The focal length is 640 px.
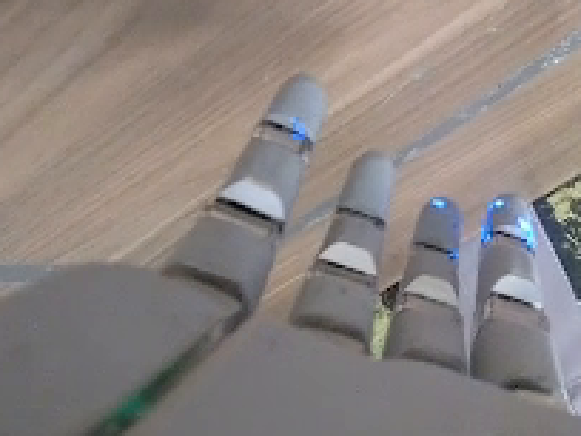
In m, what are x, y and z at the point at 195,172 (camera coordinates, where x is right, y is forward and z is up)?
(-0.039, 0.338, 0.020)

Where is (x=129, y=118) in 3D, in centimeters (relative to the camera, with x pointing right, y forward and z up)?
(-5.5, 28.7, 3.6)

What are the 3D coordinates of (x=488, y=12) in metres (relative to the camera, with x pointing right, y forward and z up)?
(0.088, 0.281, 0.087)

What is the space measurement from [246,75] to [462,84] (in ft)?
0.386

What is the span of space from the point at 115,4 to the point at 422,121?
178 millimetres

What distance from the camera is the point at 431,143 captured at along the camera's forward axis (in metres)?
0.391

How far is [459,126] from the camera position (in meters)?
0.381

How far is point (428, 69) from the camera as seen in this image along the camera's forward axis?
0.311m

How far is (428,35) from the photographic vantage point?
286mm

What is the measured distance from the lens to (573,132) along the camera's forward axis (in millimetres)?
453

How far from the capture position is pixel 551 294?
0.575 metres

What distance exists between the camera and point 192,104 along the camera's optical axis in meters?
0.288

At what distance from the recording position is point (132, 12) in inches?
9.26

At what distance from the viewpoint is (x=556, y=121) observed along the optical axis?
0.419 meters
